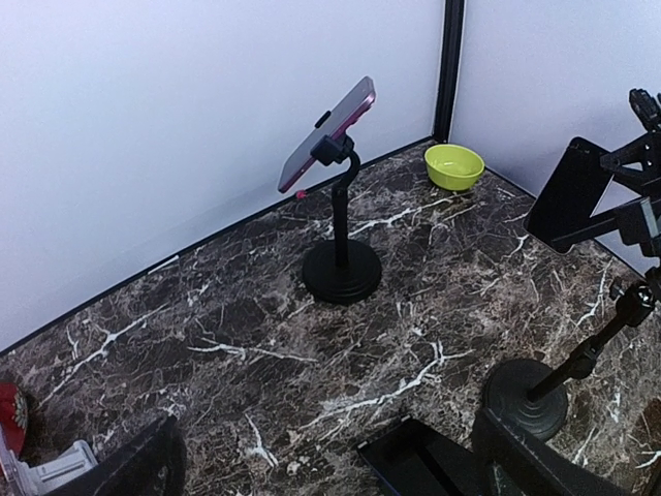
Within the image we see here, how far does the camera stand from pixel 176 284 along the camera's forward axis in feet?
1.670

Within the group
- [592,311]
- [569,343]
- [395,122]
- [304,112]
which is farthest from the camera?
[395,122]

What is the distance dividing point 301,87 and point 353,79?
11.1 cm

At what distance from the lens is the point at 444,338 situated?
42.1 centimetres

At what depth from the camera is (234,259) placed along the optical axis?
1.760ft

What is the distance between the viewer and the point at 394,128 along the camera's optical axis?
2.366 ft

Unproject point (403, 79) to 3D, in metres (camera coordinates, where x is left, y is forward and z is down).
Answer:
(-0.165, 0.653, -0.346)

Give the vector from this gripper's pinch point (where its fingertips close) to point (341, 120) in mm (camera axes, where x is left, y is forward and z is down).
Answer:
(-16, 230, -176)

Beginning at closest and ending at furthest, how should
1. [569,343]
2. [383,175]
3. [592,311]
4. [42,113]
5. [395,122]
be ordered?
[42,113] < [569,343] < [592,311] < [383,175] < [395,122]

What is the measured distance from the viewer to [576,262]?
48.5 centimetres

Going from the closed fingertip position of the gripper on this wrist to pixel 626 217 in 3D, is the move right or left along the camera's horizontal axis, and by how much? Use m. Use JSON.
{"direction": "right", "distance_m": 0.184}

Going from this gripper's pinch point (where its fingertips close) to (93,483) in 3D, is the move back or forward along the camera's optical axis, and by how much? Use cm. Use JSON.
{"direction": "back", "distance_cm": 4.0}

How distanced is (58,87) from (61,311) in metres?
0.367

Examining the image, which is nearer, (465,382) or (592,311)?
(465,382)

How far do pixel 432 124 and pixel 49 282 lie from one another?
2.799ft

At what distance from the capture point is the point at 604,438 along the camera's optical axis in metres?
0.291

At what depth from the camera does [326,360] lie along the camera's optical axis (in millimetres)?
413

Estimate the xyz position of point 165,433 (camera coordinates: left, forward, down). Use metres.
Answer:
(0.043, 0.082, 0.051)

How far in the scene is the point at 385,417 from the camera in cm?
35.7

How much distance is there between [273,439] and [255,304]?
0.190 meters

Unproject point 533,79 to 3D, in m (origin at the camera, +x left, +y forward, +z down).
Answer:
(-0.411, 0.550, -0.331)

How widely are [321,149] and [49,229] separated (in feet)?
1.348

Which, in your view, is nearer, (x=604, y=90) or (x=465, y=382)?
(x=465, y=382)

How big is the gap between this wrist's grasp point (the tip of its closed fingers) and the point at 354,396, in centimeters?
30.9

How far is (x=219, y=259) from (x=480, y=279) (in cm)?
39.6

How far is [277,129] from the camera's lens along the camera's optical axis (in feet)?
1.842
